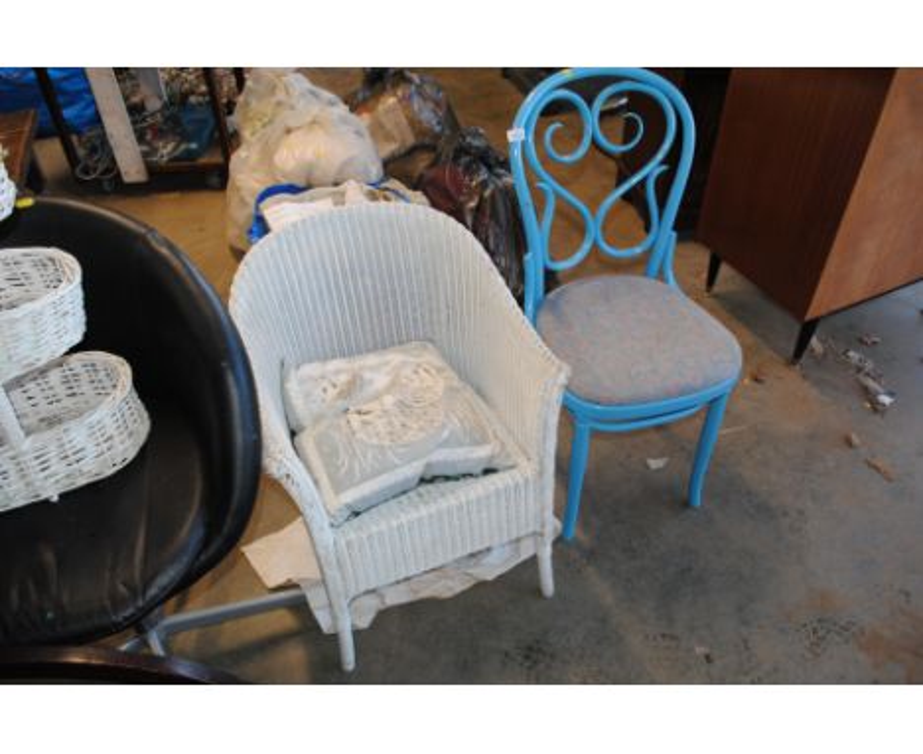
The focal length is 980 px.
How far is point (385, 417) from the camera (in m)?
1.679
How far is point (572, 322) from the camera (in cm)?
188.7
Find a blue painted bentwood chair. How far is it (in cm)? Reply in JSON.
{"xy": [620, 314], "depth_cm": 189.3}
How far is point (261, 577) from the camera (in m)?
1.919
